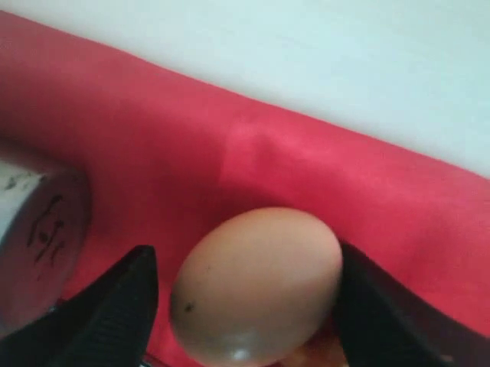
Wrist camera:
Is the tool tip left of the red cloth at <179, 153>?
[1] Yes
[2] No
2
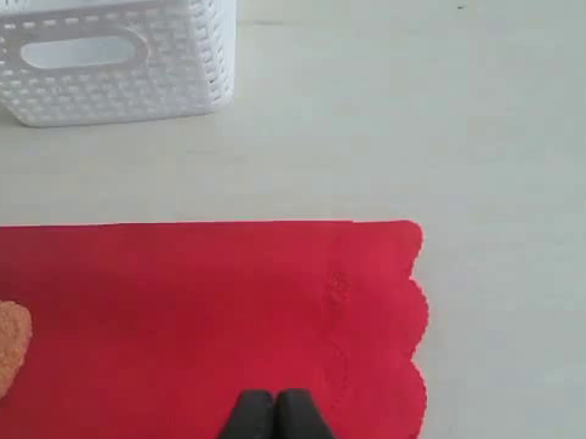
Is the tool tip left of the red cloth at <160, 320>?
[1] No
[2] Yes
1
